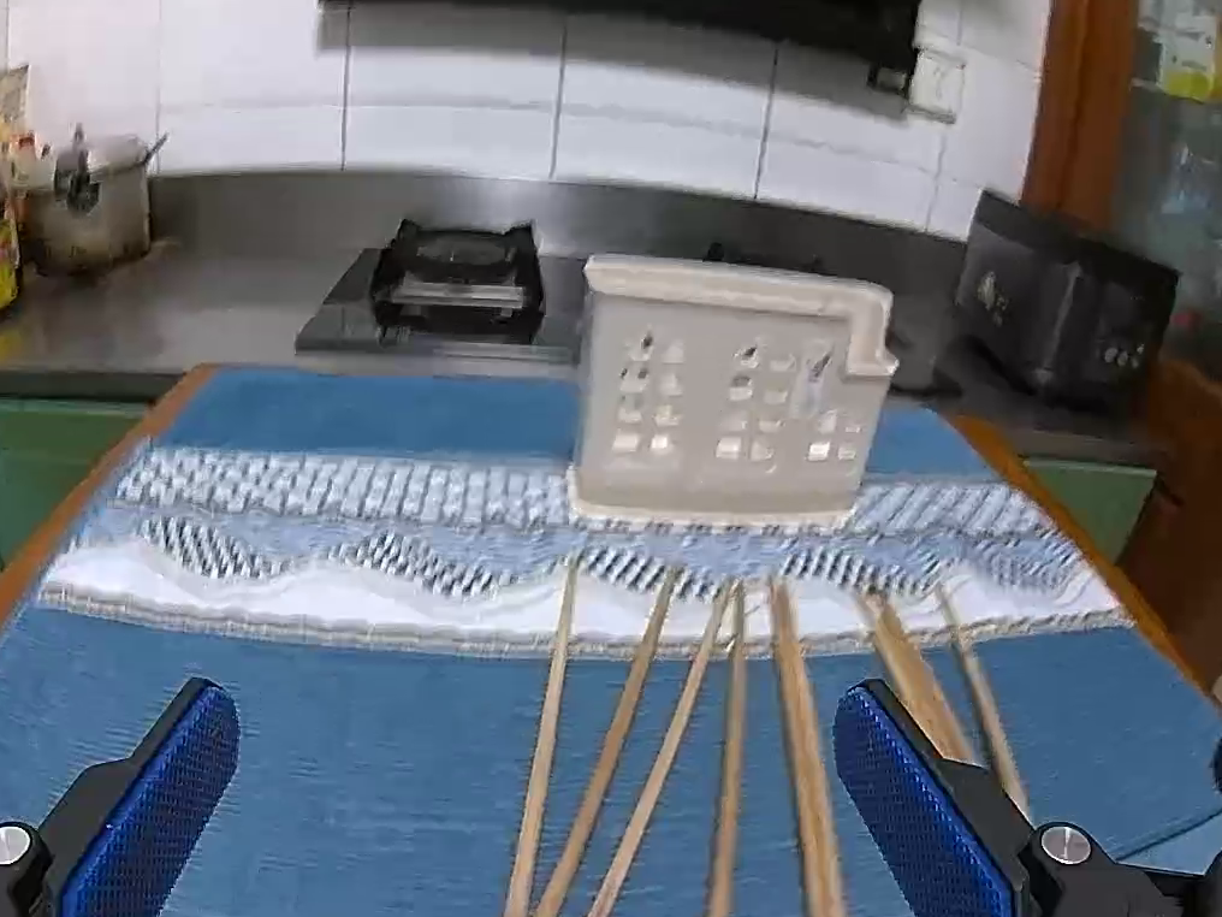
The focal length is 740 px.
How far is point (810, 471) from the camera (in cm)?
44.2
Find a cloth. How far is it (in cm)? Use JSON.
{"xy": [349, 758], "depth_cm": 28.2}
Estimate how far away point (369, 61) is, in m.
0.982
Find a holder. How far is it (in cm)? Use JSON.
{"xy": [728, 409], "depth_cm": 42.0}
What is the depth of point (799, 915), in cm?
22.9
